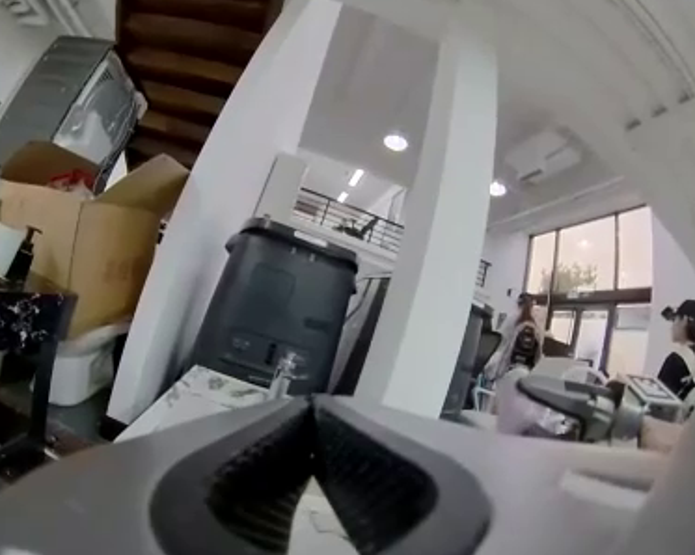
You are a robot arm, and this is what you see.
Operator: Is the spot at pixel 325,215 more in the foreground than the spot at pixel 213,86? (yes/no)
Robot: no
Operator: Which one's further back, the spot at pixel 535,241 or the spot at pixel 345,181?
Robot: spot at pixel 535,241
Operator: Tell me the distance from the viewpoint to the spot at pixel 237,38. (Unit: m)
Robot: 1.43
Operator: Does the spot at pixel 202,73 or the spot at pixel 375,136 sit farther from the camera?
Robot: spot at pixel 375,136
